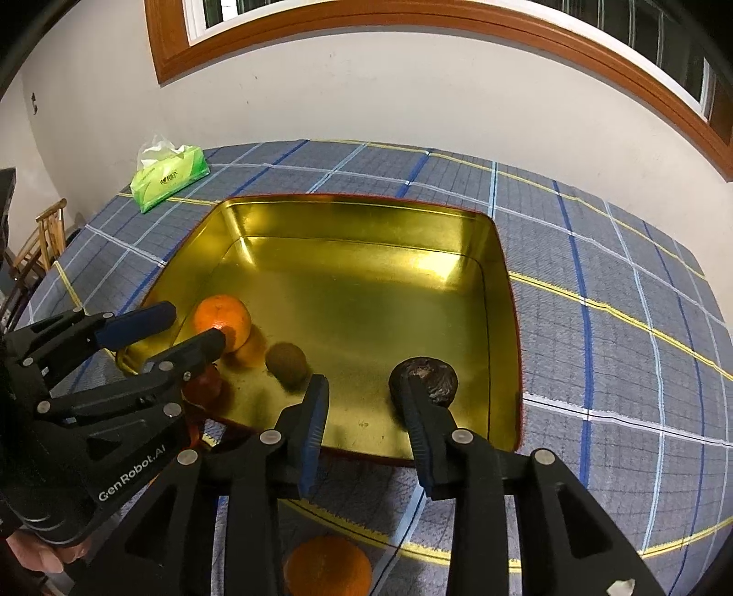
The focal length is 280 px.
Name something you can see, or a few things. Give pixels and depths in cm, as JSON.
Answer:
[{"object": "gold tray", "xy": [500, 257], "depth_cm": 16.8}]

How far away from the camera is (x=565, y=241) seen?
0.253 metres

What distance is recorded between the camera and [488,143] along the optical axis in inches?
17.28

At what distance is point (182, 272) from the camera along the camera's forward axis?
0.629 ft

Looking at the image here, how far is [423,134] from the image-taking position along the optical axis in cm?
47.4

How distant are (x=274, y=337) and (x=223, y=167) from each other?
37.8 centimetres

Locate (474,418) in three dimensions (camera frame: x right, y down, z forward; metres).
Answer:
(0.066, 0.065, 0.153)

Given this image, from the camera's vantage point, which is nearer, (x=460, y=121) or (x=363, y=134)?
(x=460, y=121)

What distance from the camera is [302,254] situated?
0.789ft

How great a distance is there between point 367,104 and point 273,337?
0.509 metres

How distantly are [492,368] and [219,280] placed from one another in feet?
0.753

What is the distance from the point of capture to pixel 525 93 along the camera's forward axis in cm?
33.1

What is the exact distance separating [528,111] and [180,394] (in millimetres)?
608

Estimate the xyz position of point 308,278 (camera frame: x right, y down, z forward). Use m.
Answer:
(-0.047, -0.027, 0.224)

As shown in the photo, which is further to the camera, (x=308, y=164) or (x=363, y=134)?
(x=363, y=134)

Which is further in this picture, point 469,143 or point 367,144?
point 469,143

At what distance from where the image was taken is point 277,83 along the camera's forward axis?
45.1 cm

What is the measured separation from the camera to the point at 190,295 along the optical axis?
206 millimetres
